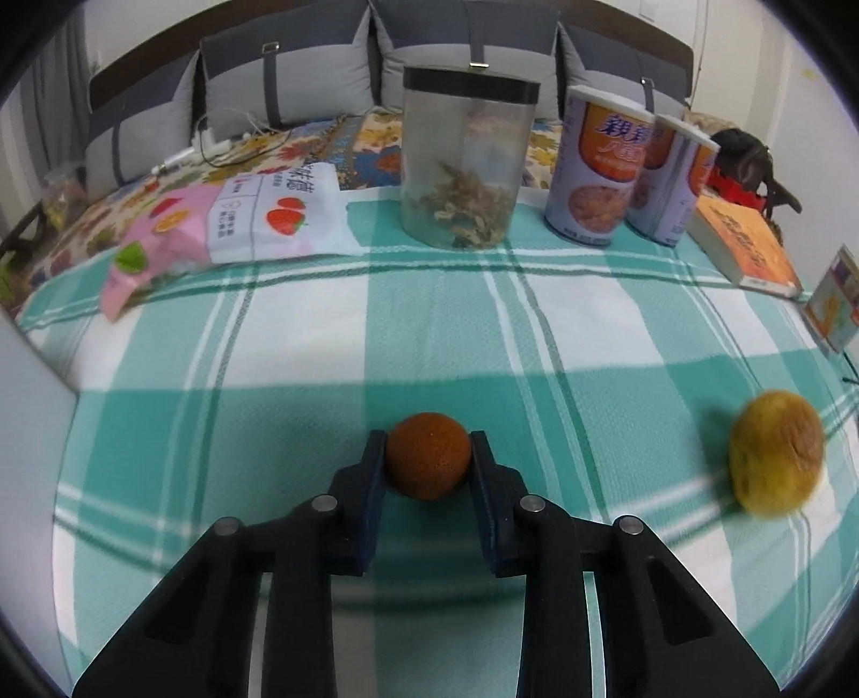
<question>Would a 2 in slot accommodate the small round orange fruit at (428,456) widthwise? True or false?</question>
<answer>True</answer>
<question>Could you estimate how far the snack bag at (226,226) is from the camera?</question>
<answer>17.9 cm</answer>
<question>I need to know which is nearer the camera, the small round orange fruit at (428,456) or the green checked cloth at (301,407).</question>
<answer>The small round orange fruit</answer>
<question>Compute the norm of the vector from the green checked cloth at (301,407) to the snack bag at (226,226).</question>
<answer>13.7 cm</answer>
